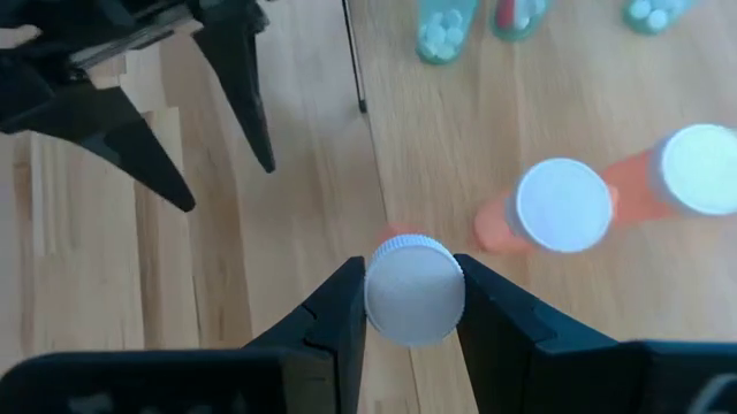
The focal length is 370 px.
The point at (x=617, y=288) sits 158 millimetres from the camera.
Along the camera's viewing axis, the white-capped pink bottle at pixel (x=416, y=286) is 91 millimetres out.
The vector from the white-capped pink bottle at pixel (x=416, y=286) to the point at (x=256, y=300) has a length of 246 millimetres.
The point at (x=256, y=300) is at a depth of 304 millimetres.
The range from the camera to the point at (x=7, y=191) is 320 millimetres.
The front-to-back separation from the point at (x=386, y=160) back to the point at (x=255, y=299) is 136 millimetres.
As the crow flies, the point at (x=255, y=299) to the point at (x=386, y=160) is 196 millimetres.
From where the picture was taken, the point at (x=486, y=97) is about 172 millimetres away.
